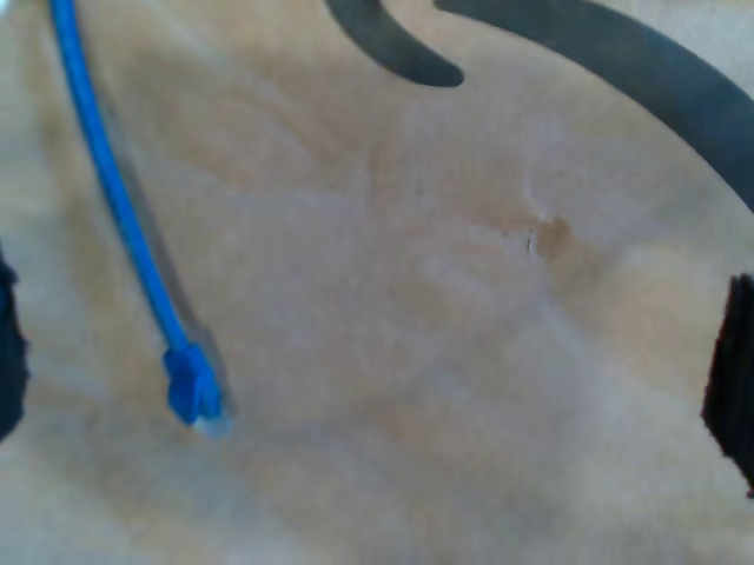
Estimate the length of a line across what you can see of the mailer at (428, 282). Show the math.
True size ~ 24.3 cm
Edge pixels: (19, 282), (727, 282)
Size in the image = 727 - 19 = 708 px
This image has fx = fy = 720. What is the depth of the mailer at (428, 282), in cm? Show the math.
Distance = focal length * true size / size in the image = 720 * 24.3 / 708 = 24.7 cm
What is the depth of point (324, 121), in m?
0.232
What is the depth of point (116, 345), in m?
0.253
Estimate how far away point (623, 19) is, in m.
0.224
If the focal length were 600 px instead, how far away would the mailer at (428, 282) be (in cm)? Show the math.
Distance = focal length * true size / size in the image = 600 * 24.3 / 708 = 20.6 cm
